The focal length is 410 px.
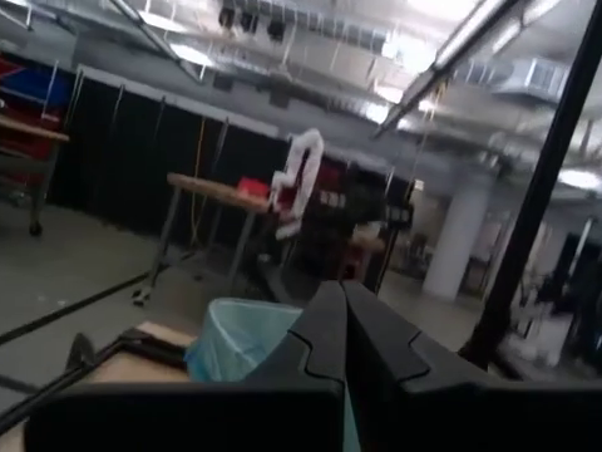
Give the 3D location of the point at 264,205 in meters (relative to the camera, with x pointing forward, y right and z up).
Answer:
(2.978, -0.267, 0.151)

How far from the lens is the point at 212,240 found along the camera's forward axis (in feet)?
13.12

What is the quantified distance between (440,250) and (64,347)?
418.0 centimetres

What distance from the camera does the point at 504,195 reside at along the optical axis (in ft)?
16.45

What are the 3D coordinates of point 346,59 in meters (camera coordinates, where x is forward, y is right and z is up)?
(4.773, 0.542, 1.956)

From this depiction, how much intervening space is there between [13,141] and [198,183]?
6.928 feet

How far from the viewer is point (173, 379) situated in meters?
0.83

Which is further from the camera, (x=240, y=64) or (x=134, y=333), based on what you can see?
(x=240, y=64)

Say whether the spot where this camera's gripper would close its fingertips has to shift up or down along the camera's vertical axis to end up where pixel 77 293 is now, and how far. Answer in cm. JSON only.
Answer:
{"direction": "down", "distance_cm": 45.9}

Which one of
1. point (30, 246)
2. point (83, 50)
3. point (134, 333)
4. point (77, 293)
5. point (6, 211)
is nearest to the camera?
point (134, 333)

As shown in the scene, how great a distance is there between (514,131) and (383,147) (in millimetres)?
1604

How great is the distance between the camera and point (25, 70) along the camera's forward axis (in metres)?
4.45

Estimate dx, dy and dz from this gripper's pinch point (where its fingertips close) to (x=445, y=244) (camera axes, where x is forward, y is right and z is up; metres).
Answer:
(4.937, 1.807, -0.208)

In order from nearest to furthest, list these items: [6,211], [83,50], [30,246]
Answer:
[30,246] → [6,211] → [83,50]

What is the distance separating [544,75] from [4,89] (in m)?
5.46

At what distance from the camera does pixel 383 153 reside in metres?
5.05

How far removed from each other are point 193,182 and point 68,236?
1945mm

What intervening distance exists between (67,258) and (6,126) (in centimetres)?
117.6

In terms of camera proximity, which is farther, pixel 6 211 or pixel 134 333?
pixel 6 211

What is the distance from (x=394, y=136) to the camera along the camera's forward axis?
16.517 feet

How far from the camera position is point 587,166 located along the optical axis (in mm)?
4361

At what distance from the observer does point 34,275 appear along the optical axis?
297.0cm

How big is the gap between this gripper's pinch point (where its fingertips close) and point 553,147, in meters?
0.89

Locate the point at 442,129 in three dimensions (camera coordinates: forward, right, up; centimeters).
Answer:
(504.2, 176.9, 120.1)

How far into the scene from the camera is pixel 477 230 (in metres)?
5.02

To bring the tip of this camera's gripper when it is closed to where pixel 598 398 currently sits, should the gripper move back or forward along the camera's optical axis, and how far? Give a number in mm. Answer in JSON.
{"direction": "back", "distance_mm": 74}

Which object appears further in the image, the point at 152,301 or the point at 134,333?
the point at 152,301
